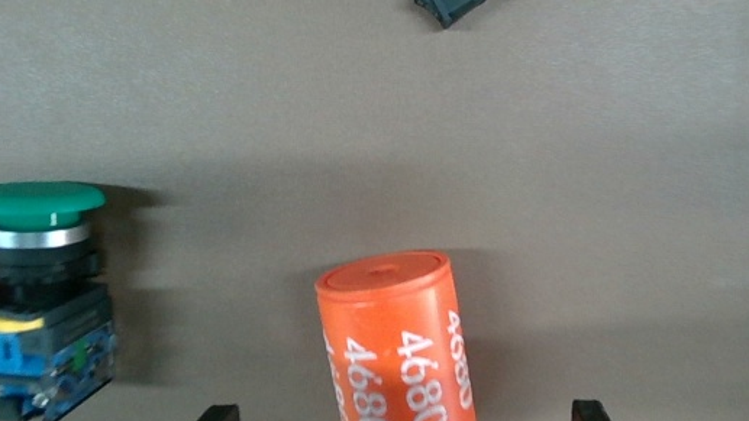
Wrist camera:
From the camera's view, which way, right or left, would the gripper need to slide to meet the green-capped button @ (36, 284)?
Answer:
Left
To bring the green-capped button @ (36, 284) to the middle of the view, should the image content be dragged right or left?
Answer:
Right
